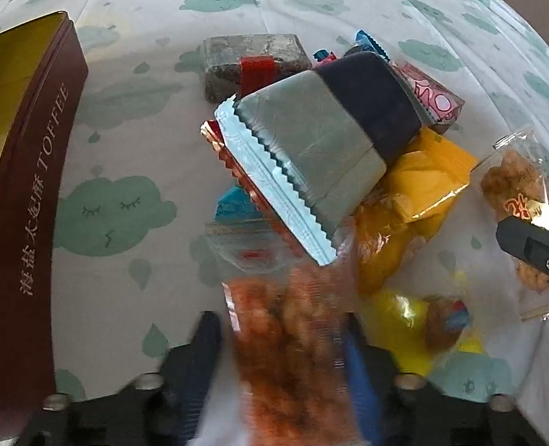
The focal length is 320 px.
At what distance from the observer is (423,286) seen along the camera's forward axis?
0.144 m

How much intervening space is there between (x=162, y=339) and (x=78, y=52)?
18.9 cm

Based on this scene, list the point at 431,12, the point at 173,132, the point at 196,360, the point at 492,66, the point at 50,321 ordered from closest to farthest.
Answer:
the point at 196,360, the point at 50,321, the point at 173,132, the point at 492,66, the point at 431,12

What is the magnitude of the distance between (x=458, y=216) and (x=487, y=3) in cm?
47.6

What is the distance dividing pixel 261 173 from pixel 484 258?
139 millimetres

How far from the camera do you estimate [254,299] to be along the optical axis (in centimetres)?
11.3

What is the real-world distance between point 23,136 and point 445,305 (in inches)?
7.69

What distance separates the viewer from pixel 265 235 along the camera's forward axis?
0.409 feet

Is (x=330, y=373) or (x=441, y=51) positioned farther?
(x=441, y=51)

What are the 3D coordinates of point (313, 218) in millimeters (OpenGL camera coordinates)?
(12, 1, -96)

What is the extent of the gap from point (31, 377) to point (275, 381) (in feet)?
0.321

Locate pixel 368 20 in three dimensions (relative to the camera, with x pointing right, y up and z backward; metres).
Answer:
(0.086, 0.190, -0.249)

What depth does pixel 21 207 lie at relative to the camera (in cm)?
10.5

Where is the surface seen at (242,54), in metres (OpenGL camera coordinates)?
(-0.018, 0.094, -0.162)

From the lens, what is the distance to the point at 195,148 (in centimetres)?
16.4

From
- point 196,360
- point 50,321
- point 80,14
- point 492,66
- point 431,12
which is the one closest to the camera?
point 196,360

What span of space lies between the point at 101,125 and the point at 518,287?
0.875 ft

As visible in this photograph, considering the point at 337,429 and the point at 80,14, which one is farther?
the point at 80,14

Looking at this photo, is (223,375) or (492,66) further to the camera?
(492,66)

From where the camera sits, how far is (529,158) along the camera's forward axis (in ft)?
0.431

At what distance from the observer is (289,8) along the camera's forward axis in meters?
0.241

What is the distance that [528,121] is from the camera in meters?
0.224

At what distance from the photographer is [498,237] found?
141 mm
